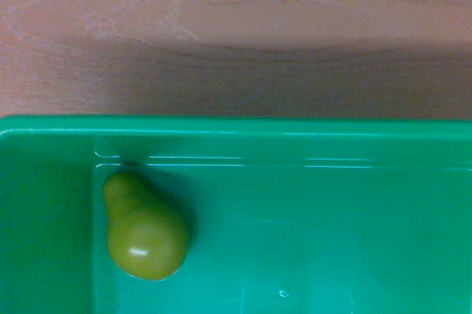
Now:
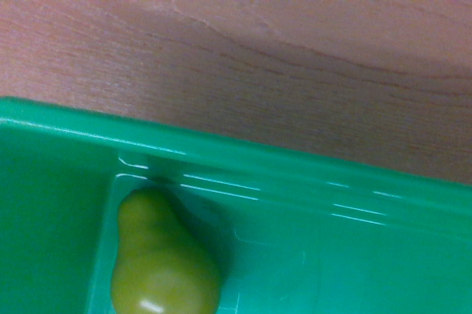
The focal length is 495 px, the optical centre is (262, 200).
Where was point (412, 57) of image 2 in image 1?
[298, 38]
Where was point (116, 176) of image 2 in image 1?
[96, 166]
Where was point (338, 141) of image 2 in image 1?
[257, 110]
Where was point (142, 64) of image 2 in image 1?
[99, 80]
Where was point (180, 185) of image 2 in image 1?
[146, 164]
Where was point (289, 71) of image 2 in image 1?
[210, 64]
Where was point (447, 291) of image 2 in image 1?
[359, 207]
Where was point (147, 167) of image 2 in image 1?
[118, 156]
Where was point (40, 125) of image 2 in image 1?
[35, 130]
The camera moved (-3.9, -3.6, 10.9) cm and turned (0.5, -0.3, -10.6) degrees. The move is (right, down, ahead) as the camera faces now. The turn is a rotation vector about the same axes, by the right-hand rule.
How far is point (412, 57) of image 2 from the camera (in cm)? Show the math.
Match in image 1: (298, 38)
Lens distortion: small
Corrected for the turn = (298, 38) rotated by (-0.5, 0.3, 10.6) degrees = (329, 52)
Disparity in x = 329 - 412 = -83 px
Pixels from centre = 329 - 262 = 67 px
Depth = (focal length * move right - pixels from centre * move ahead) / disparity = (495 * (-3.9) - 67 * 10.9) / (-83) = (-1930.5 - 730.3) / (-83) = -2660.8 / (-83) = 32.1 cm
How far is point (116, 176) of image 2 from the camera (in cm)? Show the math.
Match in image 1: (96, 166)
Lens distortion: small
Corrected for the turn = (96, 166) rotated by (-0.5, 0.3, 10.6) degrees = (108, 141)
Disparity in y = 141 - 176 = -35 px
Pixels from centre = 141 - 200 = -59 px
Depth = (focal length * move down - pixels from centre * move ahead) / disparity = (495 * (-3.6) - (-59) * 10.9) / (-35) = (-1782 - (-643.1)) / (-35) = -1138.9 / (-35) = 32.5 cm
